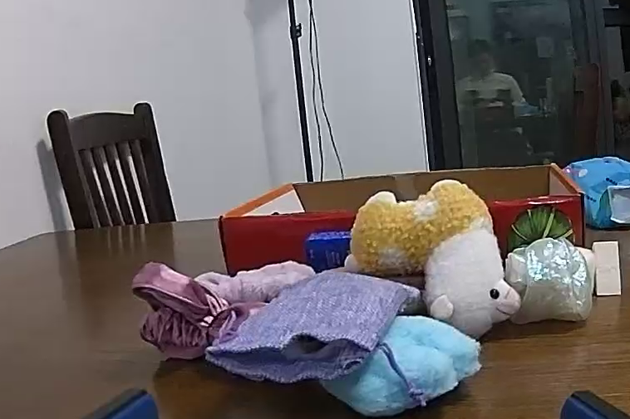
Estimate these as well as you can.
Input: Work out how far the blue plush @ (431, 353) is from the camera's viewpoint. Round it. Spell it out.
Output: Twelve inches
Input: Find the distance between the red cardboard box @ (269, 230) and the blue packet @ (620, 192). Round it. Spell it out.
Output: Fifteen inches
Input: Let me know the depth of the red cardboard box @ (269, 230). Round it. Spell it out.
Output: Twenty-two inches
